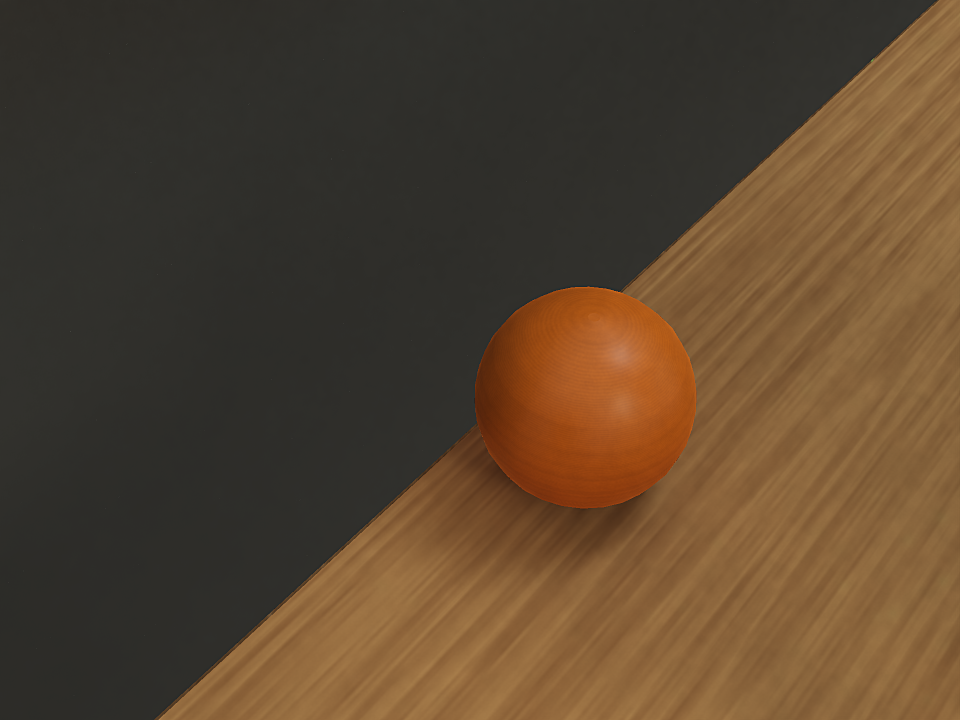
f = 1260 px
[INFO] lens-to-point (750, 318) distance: 46cm
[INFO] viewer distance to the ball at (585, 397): 35cm
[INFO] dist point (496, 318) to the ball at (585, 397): 49cm
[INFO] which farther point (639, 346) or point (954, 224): Point (954, 224)
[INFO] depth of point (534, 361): 36cm
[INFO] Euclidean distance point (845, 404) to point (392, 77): 29cm
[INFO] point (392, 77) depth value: 62cm
